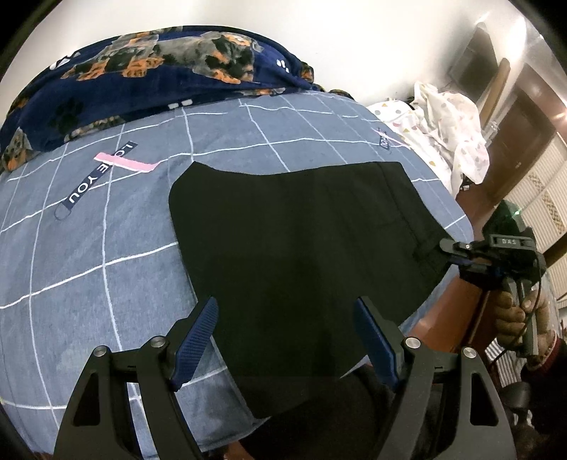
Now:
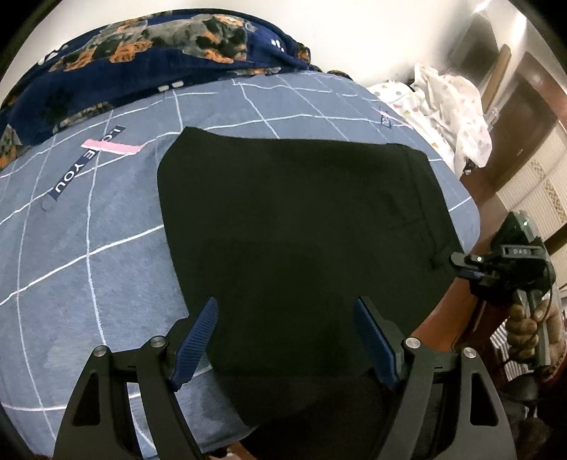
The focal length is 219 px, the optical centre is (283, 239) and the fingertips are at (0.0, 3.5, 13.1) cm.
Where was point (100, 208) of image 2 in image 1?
[115, 223]
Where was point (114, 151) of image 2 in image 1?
[127, 168]
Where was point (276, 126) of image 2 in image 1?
[280, 150]
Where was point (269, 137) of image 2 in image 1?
[273, 161]
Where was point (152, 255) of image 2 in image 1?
[166, 269]
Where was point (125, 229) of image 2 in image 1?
[140, 244]
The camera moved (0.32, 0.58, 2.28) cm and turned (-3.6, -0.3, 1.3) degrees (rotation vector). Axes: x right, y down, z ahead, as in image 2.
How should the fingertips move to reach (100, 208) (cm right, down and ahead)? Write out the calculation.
Match in image 1: (115, 223)
Lens distortion: too large to triangulate
Depth ~ 15.8 cm
Right of the camera ~ -18.2 cm
Down from the camera ~ -3.1 cm
From the fingertips = (right, down, depth) - fingertips = (-18.2, -3.1, 15.8) - (0.0, 3.5, 13.1) = (-18.2, -6.6, 2.7) cm
Between the fingers? no
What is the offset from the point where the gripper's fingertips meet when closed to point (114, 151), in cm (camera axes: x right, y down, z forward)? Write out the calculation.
Match in image 1: (127, 168)
Lens distortion: too large to triangulate
Depth ~ 19.5 cm
Right of the camera ~ -21.2 cm
Down from the camera ~ -11.0 cm
From the fingertips = (right, down, depth) - fingertips = (-21.2, -11.0, 19.5) - (0.0, 3.5, 13.1) = (-21.2, -14.5, 6.4) cm
Between the fingers? no
